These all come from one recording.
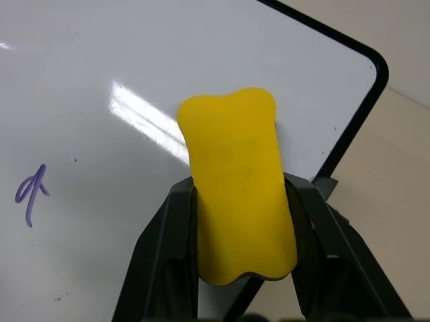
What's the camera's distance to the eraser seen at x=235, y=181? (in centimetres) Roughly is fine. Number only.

9

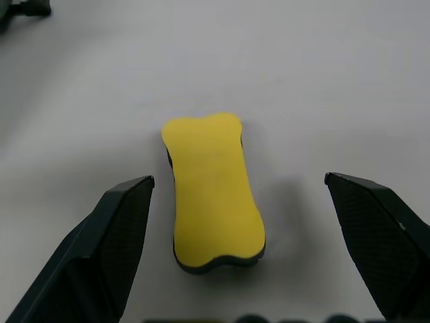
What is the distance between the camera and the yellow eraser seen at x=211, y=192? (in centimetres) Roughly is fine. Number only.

10

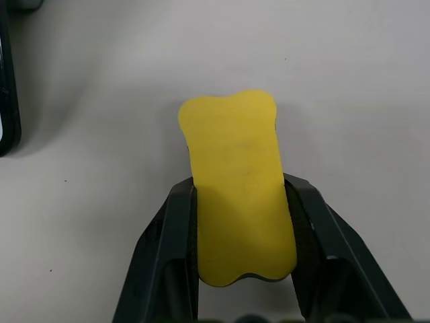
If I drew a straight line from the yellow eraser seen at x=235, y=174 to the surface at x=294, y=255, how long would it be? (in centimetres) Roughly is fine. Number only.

3

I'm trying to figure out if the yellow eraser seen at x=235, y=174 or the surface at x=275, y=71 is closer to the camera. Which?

yellow eraser seen at x=235, y=174

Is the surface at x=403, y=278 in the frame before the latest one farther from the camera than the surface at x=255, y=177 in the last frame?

no

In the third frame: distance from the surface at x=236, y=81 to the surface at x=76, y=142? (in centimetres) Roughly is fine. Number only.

7

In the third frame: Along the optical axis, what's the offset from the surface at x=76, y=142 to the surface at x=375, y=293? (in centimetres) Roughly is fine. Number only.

-5

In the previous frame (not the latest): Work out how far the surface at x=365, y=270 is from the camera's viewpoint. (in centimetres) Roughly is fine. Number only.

8

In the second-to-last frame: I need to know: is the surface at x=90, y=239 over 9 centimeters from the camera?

no

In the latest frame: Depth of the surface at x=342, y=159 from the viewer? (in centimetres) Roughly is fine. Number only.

11

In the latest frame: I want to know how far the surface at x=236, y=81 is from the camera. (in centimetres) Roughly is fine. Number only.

12

